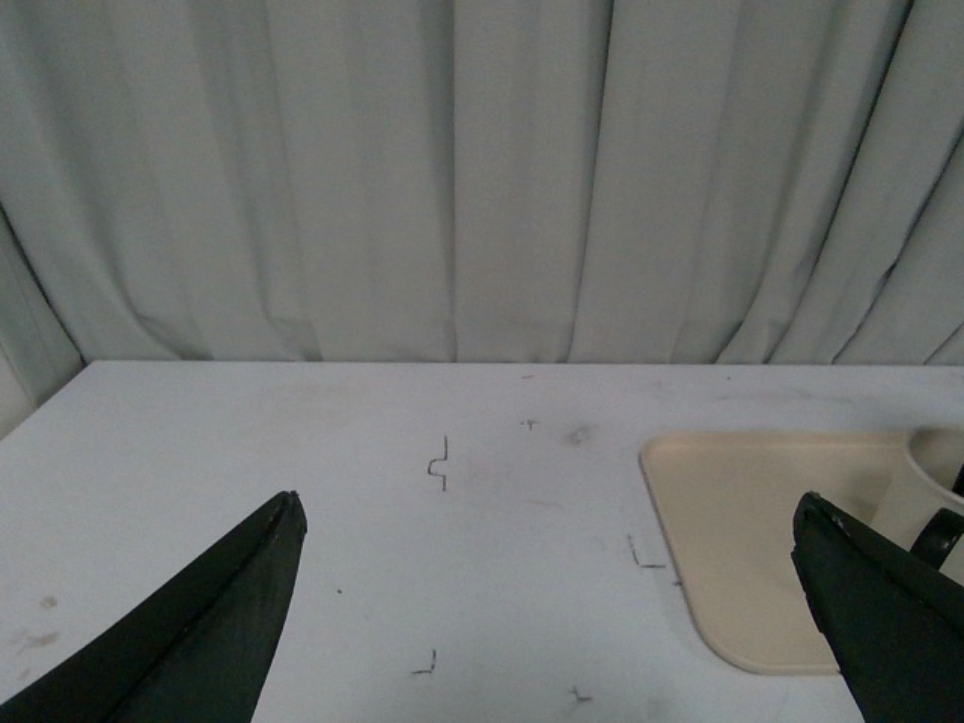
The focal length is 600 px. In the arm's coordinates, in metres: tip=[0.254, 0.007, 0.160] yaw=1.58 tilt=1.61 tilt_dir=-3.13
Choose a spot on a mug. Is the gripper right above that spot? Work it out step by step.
Mug: at (943, 458)
Going straight down, the gripper lands: below the picture
Offset right in the picture ~ 0.309 m
Offset up in the picture ~ 0.250 m
Picture right, in the arm's axes = (cos(yaw), sin(yaw)) = (cos(1.58), sin(1.58)) = (-0.009, 1.000)
Picture up, in the arm's axes = (-sin(yaw), cos(yaw)) = (-1.000, -0.009)
Move = offset right * picture right + offset up * picture up = 0.309 * (-0.009, 1.000) + 0.250 * (-1.000, -0.009) = (-0.253, 0.307) m
New position = tip + move = (0.254, 0.007) + (-0.253, 0.307) = (0.001, 0.314) m
Distance to move = sqrt((-0.253)**2 + 0.307**2) = 0.398 m
Lined up (within 0.02 m)? 0.398 >= 0.02, so no
